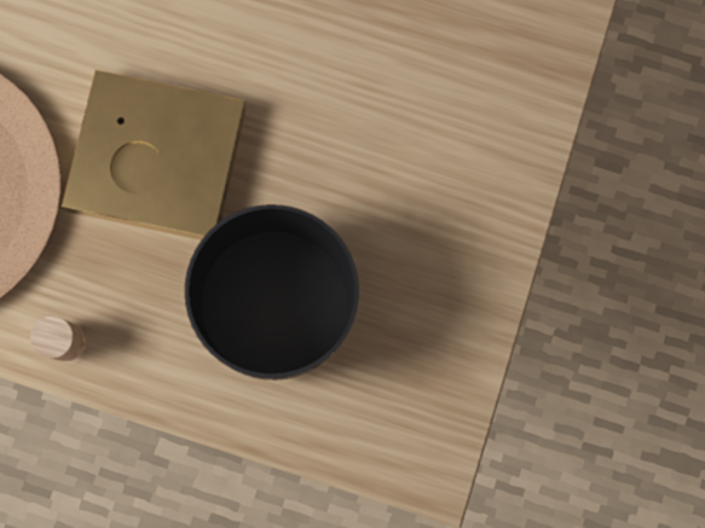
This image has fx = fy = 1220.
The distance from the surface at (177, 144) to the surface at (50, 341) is 176 mm.
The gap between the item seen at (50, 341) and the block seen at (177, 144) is 83 mm.
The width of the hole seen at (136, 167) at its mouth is 41 mm.
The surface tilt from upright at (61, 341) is 90 deg.
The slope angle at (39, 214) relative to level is 27 deg.
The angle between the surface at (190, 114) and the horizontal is 0 deg.
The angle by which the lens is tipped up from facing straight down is 7 deg.
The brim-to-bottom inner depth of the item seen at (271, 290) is 100 mm.
